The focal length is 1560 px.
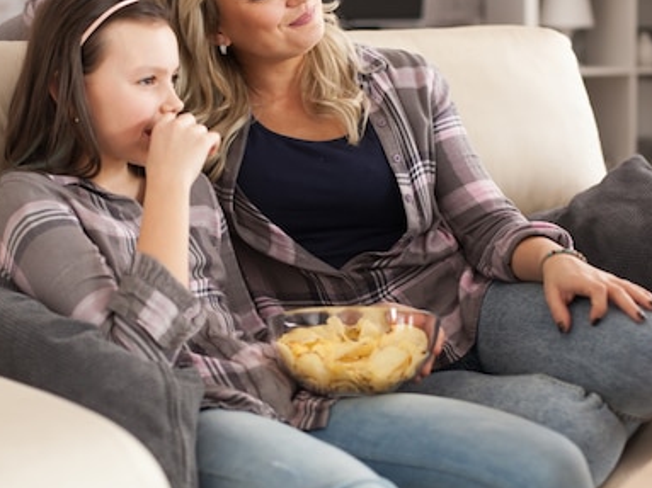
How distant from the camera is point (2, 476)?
4.35 feet

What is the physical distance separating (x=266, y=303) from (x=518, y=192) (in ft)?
1.87

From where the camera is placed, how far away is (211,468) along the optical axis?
1.63 metres

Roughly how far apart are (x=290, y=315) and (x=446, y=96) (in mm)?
527

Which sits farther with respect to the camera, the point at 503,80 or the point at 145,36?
the point at 503,80

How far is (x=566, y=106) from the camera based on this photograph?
261cm

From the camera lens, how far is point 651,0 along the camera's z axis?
5.54m

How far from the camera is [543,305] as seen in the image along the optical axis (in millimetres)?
2025

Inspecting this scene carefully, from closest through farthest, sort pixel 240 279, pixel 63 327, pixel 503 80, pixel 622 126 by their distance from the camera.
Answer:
pixel 63 327
pixel 240 279
pixel 503 80
pixel 622 126

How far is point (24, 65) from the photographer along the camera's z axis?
197 cm

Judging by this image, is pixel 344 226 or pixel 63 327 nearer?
pixel 63 327

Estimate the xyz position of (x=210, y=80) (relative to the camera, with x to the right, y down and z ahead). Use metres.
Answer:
(-0.16, -0.23, 2.20)

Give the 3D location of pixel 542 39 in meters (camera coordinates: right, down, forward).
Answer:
(0.37, -0.35, 2.65)

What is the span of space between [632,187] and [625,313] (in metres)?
0.48

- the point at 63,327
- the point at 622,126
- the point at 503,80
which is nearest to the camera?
the point at 63,327

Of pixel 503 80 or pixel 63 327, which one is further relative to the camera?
pixel 503 80

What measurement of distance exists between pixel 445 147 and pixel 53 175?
0.61 m

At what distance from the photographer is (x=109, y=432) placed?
1.40 m

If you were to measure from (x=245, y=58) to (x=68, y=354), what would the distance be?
2.43 ft

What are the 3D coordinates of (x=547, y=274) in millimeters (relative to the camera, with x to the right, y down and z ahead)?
(286, 40, 2014)

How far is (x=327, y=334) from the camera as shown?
73.2 inches

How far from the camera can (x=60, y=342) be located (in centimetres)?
165

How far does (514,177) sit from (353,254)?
43 centimetres
